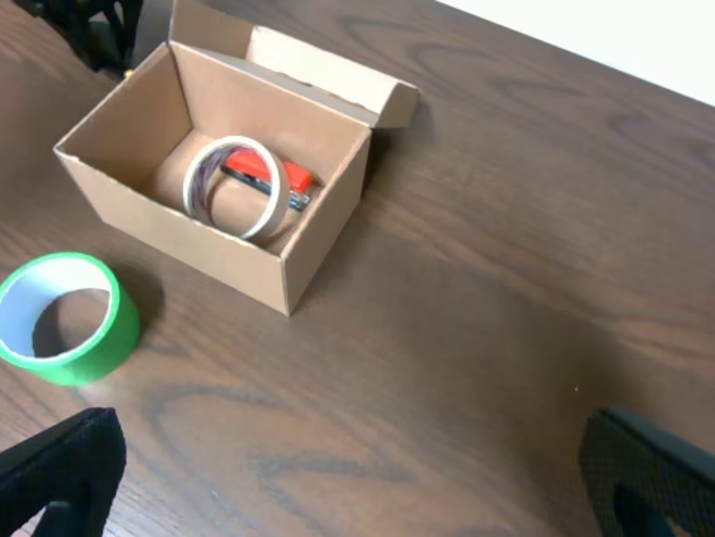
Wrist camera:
Determine how far the end effector tips are from the white tape roll near (274, 211). (in inches)
12.3 inches
Determine whether the green tape roll near (60, 273) is within 30 inches of the end-effector fingertips.
yep
